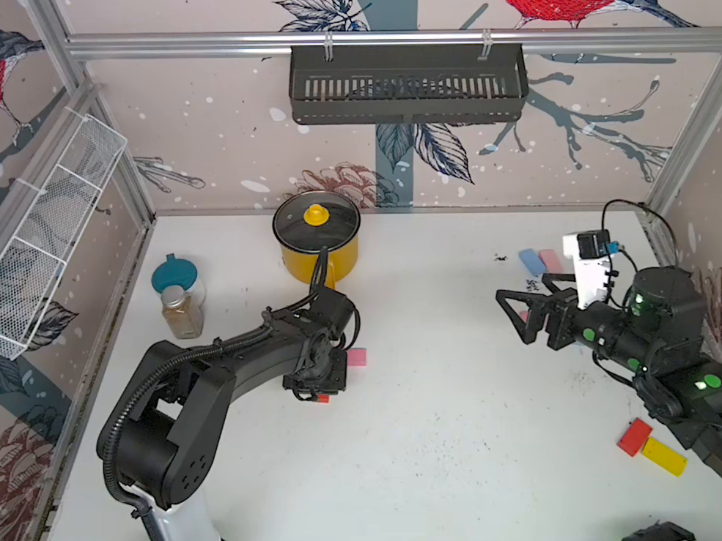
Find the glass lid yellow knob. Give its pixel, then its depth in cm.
(310, 221), 103.5 cm
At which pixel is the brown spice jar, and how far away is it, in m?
(181, 310), 0.962 m
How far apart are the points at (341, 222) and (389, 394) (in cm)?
36.9
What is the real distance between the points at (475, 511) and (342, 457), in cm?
22.4
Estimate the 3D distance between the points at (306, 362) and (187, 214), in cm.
71.0
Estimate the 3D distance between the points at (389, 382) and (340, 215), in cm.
35.0
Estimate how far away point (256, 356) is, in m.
0.58
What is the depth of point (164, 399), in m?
0.54
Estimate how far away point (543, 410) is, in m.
0.93
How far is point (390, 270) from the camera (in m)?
1.12
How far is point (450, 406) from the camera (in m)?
0.93
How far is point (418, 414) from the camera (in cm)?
92.0
